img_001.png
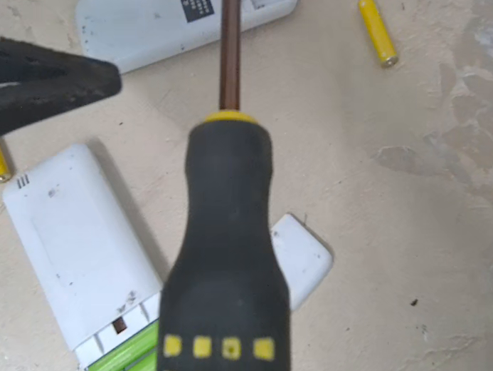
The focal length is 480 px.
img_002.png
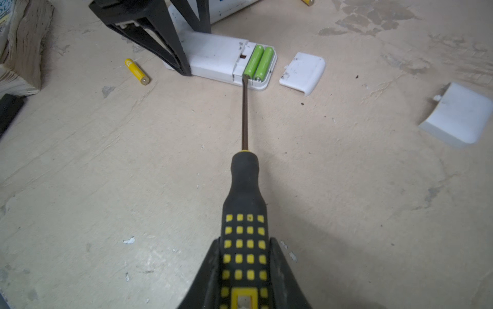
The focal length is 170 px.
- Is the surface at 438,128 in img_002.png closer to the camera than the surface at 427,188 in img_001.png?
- yep
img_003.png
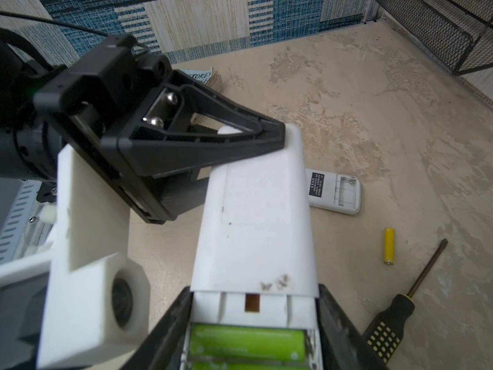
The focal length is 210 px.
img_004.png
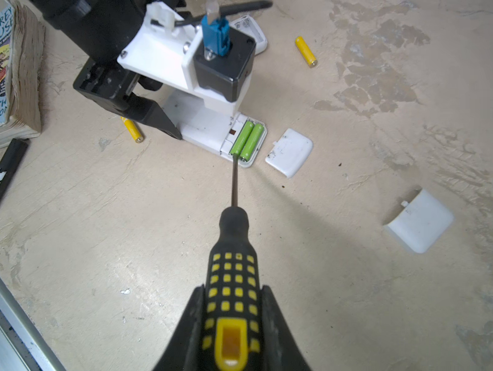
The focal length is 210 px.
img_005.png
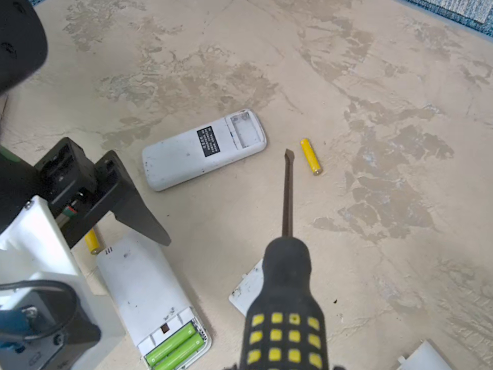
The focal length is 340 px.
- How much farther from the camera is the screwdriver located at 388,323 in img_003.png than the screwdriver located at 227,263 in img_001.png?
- 116 mm
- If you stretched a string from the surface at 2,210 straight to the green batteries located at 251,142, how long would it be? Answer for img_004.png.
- 309 mm
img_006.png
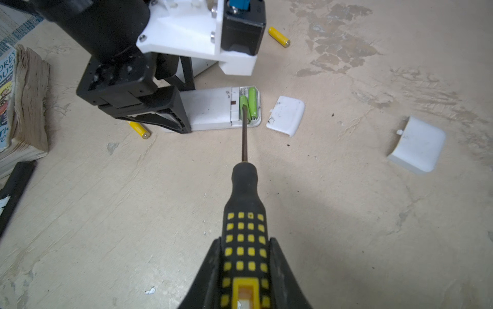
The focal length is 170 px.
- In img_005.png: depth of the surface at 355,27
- 472 mm
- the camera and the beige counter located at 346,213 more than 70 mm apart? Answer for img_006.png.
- yep
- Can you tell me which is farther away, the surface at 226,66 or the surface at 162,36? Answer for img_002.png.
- the surface at 226,66
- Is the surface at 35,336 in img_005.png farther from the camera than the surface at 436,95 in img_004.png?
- nope
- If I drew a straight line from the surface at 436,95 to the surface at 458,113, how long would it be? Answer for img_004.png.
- 28 mm
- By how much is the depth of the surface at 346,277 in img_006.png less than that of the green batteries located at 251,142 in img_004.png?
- 80 mm
